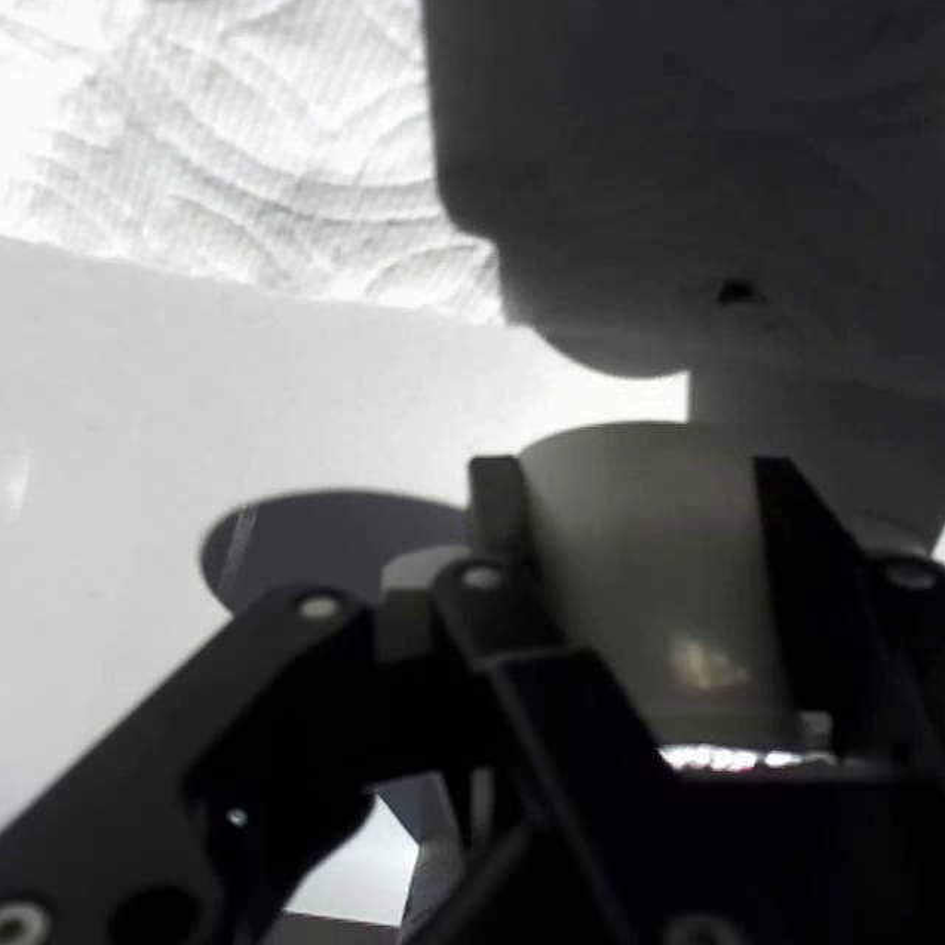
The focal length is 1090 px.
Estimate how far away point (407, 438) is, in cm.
19.7
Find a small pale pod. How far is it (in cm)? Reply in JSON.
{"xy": [663, 589], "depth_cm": 14.3}
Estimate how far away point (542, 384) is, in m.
0.18
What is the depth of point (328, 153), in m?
0.14
